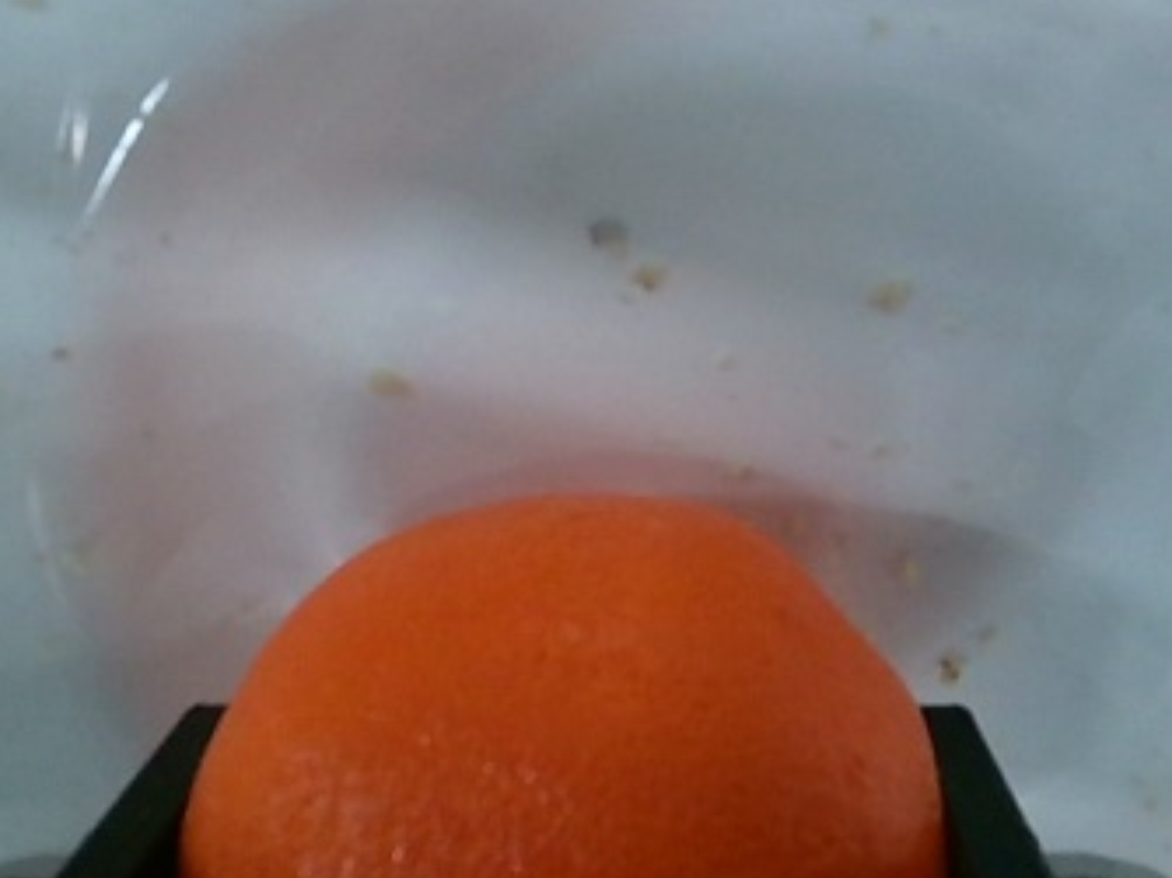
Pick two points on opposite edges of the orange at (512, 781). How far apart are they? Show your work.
Real size ≈ 6.8 cm
Opposite edges: (197, 781), (935, 781)
Size in pixels = 935 - 197 = 738 px
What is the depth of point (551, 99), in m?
0.144
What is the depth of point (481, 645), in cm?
12.2
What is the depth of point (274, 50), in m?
0.139
